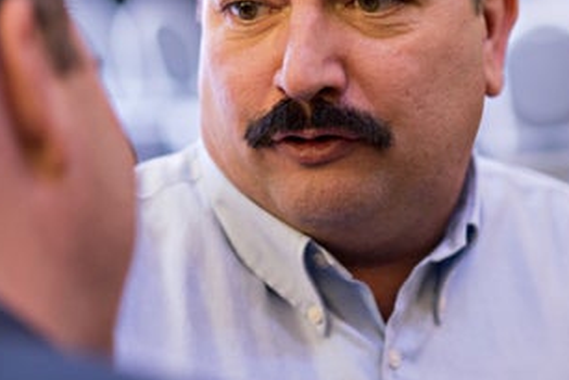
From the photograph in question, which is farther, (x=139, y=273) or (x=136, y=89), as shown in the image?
(x=136, y=89)

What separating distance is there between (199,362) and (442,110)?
0.41 meters

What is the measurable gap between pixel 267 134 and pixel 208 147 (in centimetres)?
11

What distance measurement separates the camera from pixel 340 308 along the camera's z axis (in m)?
1.68

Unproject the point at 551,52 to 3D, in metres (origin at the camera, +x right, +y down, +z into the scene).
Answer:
(0.91, -0.47, 5.30)

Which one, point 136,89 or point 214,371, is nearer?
point 214,371

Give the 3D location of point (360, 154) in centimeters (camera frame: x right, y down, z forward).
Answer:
(8, -4, 173)

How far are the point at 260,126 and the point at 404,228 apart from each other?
0.20 meters

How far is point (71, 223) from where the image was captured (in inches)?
34.0

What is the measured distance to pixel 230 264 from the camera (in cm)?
171

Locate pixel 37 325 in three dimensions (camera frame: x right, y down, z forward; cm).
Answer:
(-13, 7, 84)

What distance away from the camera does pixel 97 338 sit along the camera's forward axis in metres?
0.90

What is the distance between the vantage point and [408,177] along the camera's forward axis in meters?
1.73

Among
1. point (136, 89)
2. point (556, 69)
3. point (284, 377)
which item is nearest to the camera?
point (284, 377)

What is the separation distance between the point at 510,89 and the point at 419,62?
3688 mm

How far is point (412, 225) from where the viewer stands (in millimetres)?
1742

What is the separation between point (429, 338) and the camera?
5.49ft

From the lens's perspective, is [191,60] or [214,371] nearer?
[214,371]

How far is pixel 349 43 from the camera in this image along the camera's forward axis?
175 cm

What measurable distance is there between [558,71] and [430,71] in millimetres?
3611

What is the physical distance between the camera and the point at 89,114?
2.93 feet

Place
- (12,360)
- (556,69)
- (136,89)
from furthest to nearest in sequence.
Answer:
(136,89)
(556,69)
(12,360)

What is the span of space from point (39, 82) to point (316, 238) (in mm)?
900
